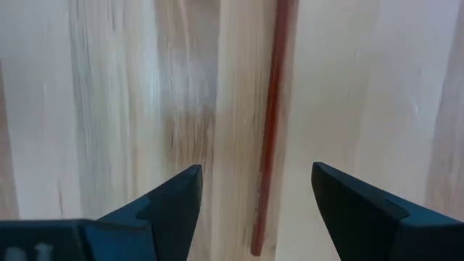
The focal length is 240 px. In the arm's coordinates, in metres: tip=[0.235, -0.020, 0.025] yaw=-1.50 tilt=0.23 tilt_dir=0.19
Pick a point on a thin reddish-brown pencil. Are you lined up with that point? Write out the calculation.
Thin reddish-brown pencil: at (272, 124)
Going straight down, the gripper lands at: (252, 156)
Error right in the image ≈ 0.011 m
Error up in the image ≈ 0.020 m
Image right, in the arm's axes = (cos(yaw), sin(yaw)) = (cos(-1.50), sin(-1.50)) = (0.071, -0.997)
Image up, in the arm's axes = (-sin(yaw), cos(yaw)) = (0.997, 0.071)
Move = error right · image right + error up · image up = 0.011 · (0.071, -0.997) + 0.020 · (0.997, 0.071) = (0.021, -0.010) m
Target = tip + move = (0.235, -0.020) + (0.021, -0.010) = (0.256, -0.030) m
Length of the move = √(0.021² + (-0.010)²) = 0.023 m
Lined up (within 0.02 m)? 0.023 ≥ 0.02, so no
